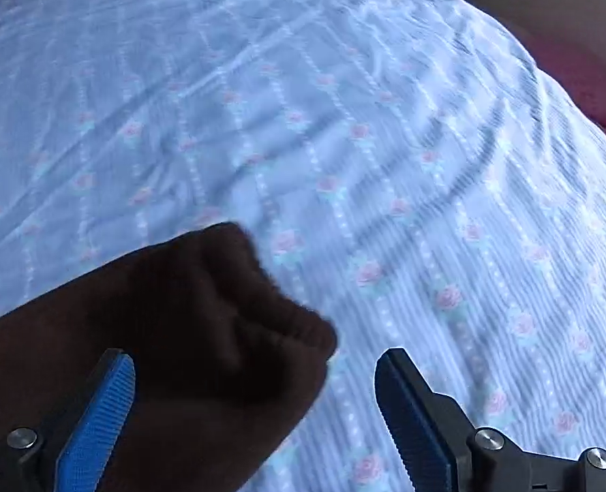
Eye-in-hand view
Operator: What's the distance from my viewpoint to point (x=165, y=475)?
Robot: 7.8 in
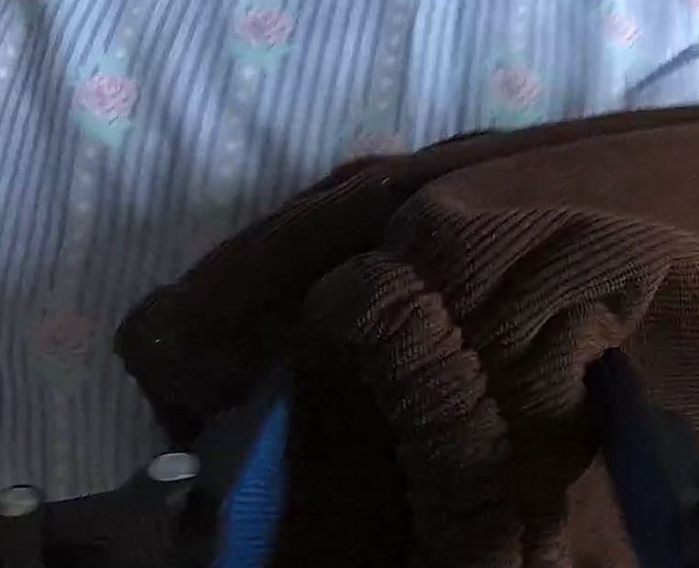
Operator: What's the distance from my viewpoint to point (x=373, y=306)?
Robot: 3.9 in
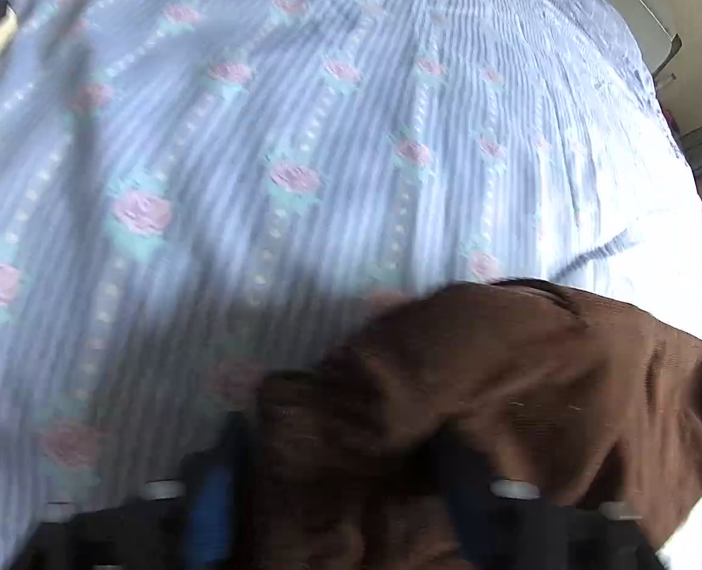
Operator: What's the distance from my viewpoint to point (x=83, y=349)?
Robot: 3.7 in
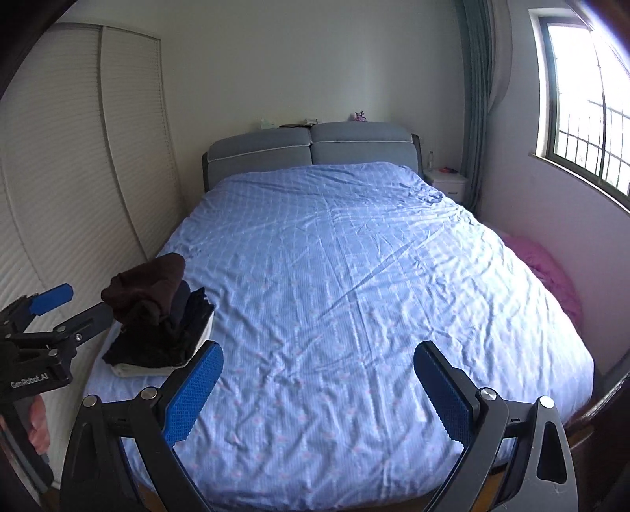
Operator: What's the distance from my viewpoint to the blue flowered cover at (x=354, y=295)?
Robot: 28.4 in
